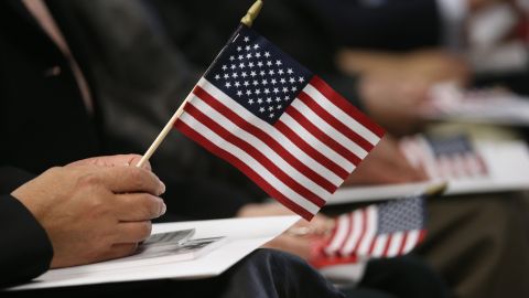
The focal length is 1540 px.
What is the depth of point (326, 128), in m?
1.291
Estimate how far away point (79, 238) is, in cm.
118.4
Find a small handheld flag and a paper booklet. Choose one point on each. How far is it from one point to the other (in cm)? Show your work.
Small handheld flag: at (374, 233), depth ≈ 153.4 cm
Paper booklet: at (176, 252), depth ≈ 119.7 cm
Gap across the image ≈ 17.7 cm
Depth gap = 153.4 - 119.7 = 33.7 cm
Distance = sqrt(gap across the image^2 + depth gap^2) = sqrt(17.7^2 + 33.7^2) = 38.1 cm
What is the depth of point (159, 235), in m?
1.261
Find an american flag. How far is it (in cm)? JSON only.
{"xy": [277, 123], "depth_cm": 128.7}
